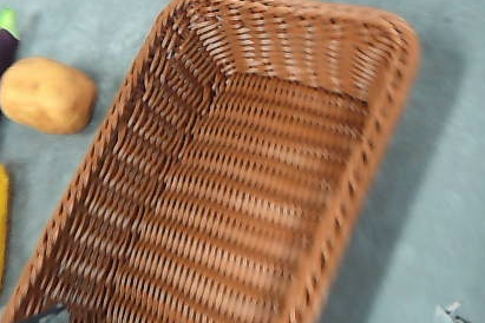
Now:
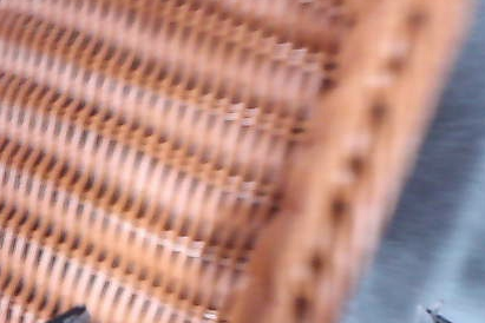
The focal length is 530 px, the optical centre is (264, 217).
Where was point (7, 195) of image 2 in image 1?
[208, 190]
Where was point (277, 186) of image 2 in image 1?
[337, 180]
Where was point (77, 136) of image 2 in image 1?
[244, 163]
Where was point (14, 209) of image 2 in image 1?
[210, 196]
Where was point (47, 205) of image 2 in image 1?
[227, 193]
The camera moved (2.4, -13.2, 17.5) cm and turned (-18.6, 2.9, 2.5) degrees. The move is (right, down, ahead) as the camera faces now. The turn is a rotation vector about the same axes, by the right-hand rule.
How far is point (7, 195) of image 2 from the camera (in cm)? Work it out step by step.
Same point in image 1: (208, 190)
Lens distortion: small
Corrected for the turn = (208, 190) rotated by (18.6, -2.9, -2.5) degrees = (170, 11)
Shift in y = 11 - 195 = -184 px
Pixels from centre = 11 - 217 = -206 px
Depth = (focal length * move down - pixels from centre * move ahead) / shift = (530 * (-13.2) - (-206) * 17.5) / (-184) = (-6996 - (-3605)) / (-184) = -3391 / (-184) = 18.4 cm
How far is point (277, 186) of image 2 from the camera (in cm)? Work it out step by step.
Same point in image 1: (337, 180)
Lens distortion: small
Corrected for the turn = (337, 180) rotated by (18.6, -2.9, -2.5) degrees = (309, -6)
Shift in y = -6 - 186 = -192 px
Pixels from centre = -6 - 217 = -223 px
Depth = (focal length * move down - pixels from centre * move ahead) / shift = (530 * (-13.2) - (-223) * 17.5) / (-192) = (-6996 - (-3902.5)) / (-192) = -3093.5 / (-192) = 16.1 cm
